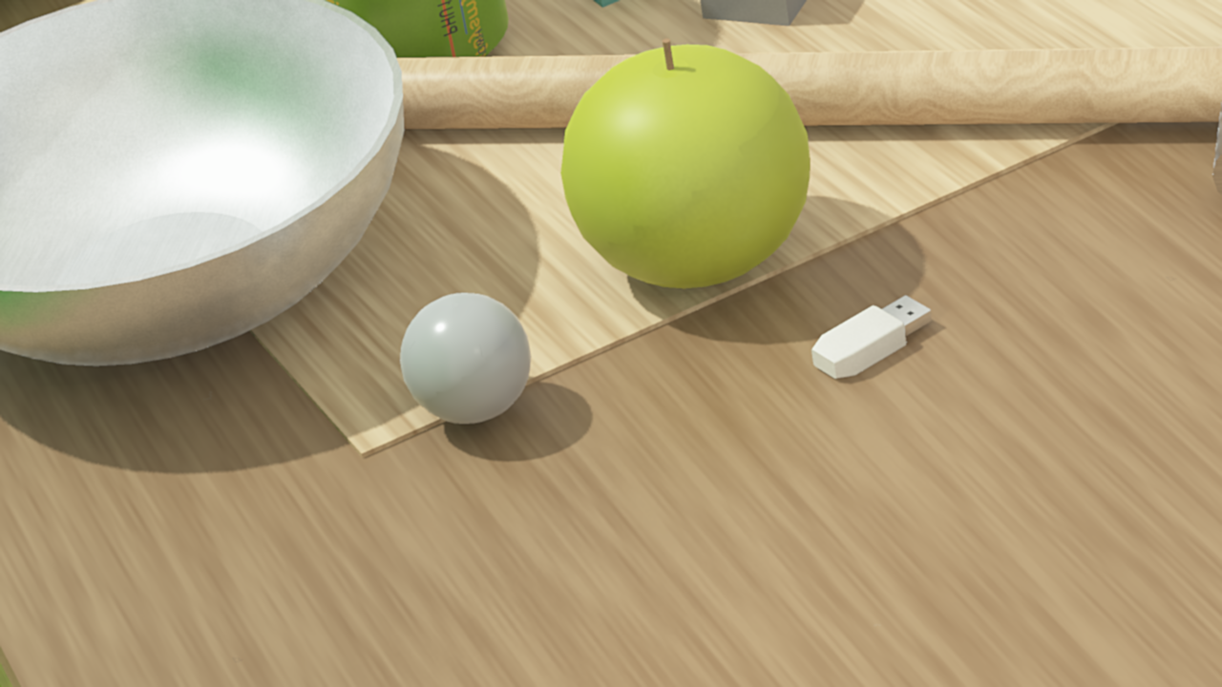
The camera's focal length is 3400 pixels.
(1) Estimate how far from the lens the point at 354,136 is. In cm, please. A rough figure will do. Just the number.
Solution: 115
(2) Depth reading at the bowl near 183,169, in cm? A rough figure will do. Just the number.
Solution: 119
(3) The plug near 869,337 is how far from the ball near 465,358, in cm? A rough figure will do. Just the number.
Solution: 13
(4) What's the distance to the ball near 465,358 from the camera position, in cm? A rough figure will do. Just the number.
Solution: 103
